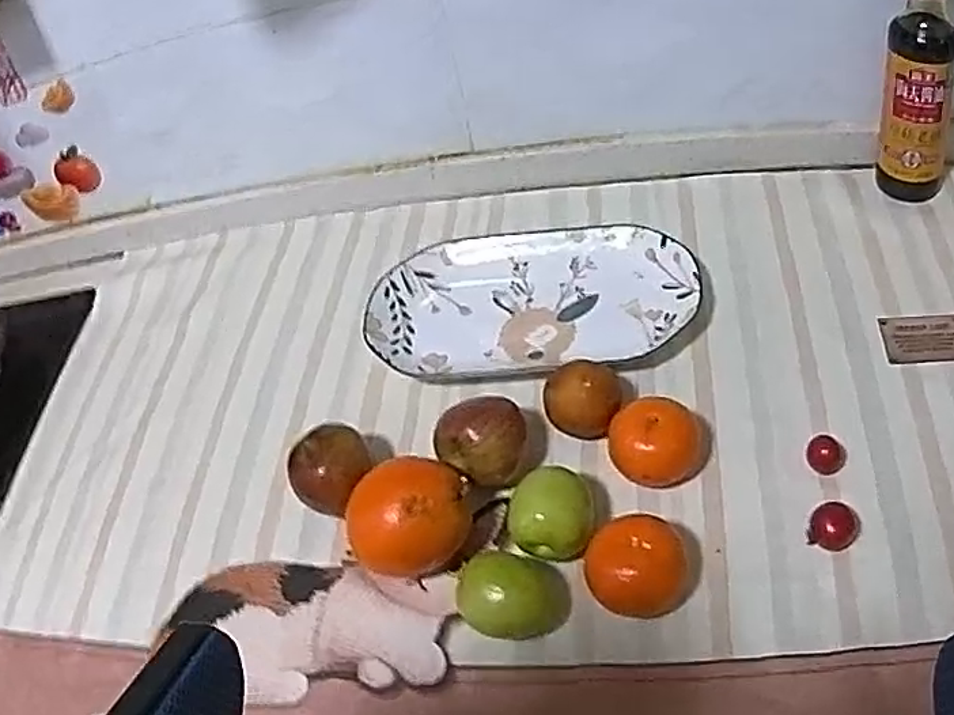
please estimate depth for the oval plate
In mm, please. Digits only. 706
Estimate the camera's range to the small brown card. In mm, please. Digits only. 637
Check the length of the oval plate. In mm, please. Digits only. 280
